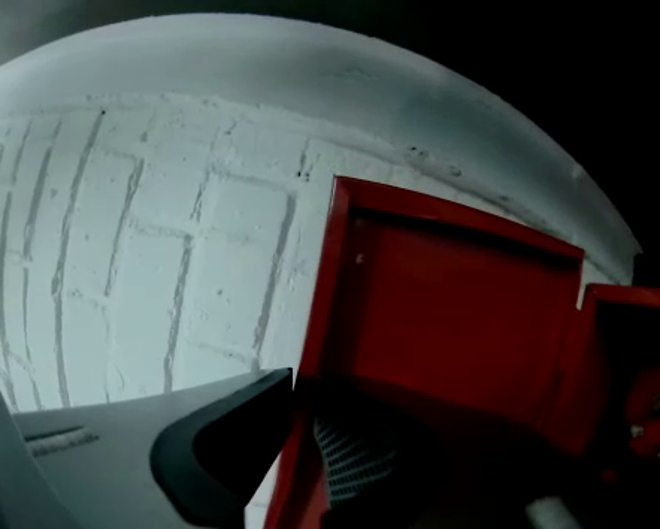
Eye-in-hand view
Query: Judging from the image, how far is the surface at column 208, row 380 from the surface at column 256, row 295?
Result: Approx. 7.9 cm
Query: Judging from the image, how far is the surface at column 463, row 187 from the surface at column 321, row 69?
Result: Approx. 14.4 cm
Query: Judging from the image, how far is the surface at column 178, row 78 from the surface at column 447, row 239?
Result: Approx. 22.2 cm
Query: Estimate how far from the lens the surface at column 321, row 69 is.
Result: Approx. 13.1 cm
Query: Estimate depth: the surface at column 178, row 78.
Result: Approx. 12.2 cm
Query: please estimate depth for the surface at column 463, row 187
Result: Approx. 17.2 cm
